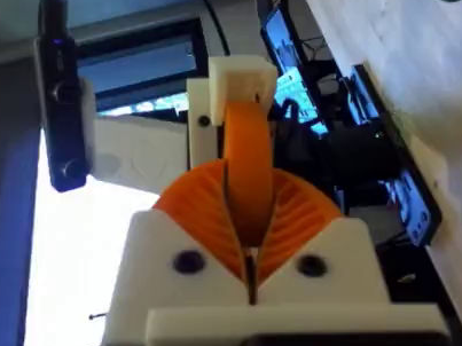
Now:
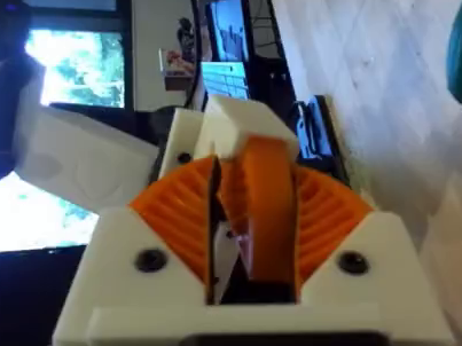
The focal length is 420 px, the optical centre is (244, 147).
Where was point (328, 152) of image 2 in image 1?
[375, 114]
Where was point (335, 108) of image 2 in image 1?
[372, 70]
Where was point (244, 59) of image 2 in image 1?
[298, 64]
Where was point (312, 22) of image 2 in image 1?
[337, 0]
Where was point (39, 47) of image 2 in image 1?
hidden
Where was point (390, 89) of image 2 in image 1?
[405, 27]
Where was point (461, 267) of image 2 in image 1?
out of view
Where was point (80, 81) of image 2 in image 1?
hidden
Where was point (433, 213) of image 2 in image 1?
out of view
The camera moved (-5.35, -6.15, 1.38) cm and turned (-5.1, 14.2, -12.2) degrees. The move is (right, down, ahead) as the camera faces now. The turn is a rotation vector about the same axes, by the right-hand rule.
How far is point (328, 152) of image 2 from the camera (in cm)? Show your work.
In image 1: (375, 114)
Lens distortion: small
With the camera's turn undone = (375, 114) rotated by (5.1, -14.2, 12.2) degrees = (276, 95)
Disparity in y = 95 - 152 = -57 px
Pixels from centre = 95 - 147 = -52 px
Depth = (focal length × move down - pixels from centre × move ahead) / disparity = (420 × (-6.15) - (-52) × 1.38) / (-57) = (-2583 - (-71.76)) / (-57) = -2511.24 / (-57) = 44.1 cm
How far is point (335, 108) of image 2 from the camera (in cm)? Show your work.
In image 1: (372, 70)
Lens distortion: small
With the camera's turn undone = (372, 70) rotated by (5.1, -14.2, 12.2) degrees = (283, 53)
Disparity in y = 53 - 108 = -55 px
Pixels from centre = 53 - 147 = -94 px
Depth = (focal length × move down - pixels from centre × move ahead) / disparity = (420 × (-6.15) - (-94) × 1.38) / (-55) = (-2583 - (-129.72)) / (-55) = -2453.28 / (-55) = 44.6 cm
